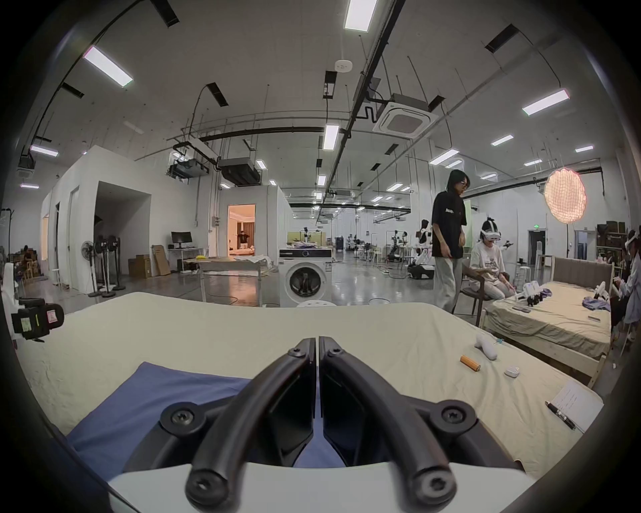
**Which is nearer to the camera, would you say: the spot at (236, 200) or the spot at (326, 104)?**
The spot at (326, 104).

**How far back from the lens is the spot at (231, 198)?**
647 centimetres.

**From this vantage point, how far off is the spot at (362, 141)?**
679 centimetres.

**In this picture, how far from the camera is the spot at (364, 251)?**
767 centimetres.

**Tell me the distance between the camera and the spot at (261, 154).**
779 centimetres.

**Tell me how far into the scene the spot at (471, 233) sits, measured from the camera.**
387 centimetres.

